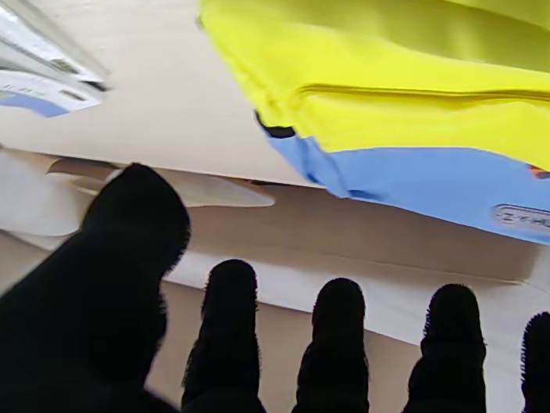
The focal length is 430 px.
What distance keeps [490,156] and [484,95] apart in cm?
6.0

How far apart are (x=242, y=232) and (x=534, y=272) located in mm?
393

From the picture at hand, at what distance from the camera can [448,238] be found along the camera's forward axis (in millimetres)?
492

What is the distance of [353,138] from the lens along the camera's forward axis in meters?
0.308

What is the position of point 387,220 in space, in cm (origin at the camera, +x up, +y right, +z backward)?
(-1.8, 14.5, -53.5)

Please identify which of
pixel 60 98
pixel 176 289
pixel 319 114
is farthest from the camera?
pixel 176 289

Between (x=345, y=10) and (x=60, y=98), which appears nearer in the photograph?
(x=345, y=10)

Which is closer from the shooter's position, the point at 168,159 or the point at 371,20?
the point at 371,20

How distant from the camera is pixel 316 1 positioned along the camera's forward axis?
174mm

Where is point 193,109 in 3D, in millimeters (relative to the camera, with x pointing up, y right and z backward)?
(103, -84, -473)

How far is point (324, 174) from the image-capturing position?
0.390 metres

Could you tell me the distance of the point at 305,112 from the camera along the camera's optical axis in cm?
30.0

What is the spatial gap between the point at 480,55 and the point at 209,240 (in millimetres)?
561

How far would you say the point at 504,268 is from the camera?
0.453m

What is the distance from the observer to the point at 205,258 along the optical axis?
2.155ft

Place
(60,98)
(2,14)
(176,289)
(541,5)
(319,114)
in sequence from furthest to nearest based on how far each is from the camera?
(176,289), (60,98), (2,14), (319,114), (541,5)

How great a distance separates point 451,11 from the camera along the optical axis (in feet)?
0.492

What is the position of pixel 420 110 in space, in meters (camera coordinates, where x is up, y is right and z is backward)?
(0.060, 0.092, -0.257)

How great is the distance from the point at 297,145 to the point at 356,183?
0.074 metres

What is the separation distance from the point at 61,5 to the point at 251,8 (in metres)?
0.245

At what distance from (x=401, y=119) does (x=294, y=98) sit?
77mm

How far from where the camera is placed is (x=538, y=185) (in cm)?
28.1
